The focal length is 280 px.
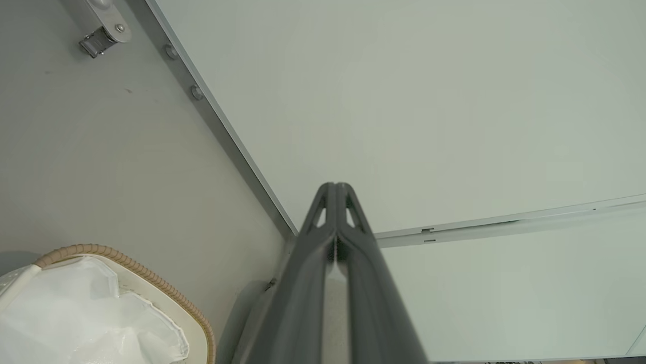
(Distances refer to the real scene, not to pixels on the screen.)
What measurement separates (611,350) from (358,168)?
1487 millimetres

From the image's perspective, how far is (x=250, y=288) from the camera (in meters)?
0.805

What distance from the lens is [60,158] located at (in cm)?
44.3

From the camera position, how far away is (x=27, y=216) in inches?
15.14

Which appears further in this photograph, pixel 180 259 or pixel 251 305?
pixel 251 305

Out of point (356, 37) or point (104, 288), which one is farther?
point (356, 37)

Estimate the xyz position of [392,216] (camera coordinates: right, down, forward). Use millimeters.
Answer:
(214, 107, 850)

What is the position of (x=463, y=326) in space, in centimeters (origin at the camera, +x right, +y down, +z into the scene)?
(61.3, 62.7, 115.3)

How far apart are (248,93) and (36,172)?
0.425 meters

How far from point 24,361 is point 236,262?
19.37 inches

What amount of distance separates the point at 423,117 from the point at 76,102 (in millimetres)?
690

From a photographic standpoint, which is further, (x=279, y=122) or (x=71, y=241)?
(x=279, y=122)

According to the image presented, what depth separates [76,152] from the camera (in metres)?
0.468

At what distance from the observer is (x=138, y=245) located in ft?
1.741

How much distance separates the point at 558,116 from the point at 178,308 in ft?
2.802

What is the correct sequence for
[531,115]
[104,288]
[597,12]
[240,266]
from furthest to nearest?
[240,266]
[531,115]
[597,12]
[104,288]

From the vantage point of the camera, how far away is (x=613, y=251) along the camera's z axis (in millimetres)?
797

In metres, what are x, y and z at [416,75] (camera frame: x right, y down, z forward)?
(0.201, -0.228, 0.602)

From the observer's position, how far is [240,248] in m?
0.802

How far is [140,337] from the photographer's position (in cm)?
42.8

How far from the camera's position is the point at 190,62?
2.170 feet

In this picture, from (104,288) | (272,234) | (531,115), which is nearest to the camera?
(104,288)

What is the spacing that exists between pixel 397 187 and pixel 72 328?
0.721 m
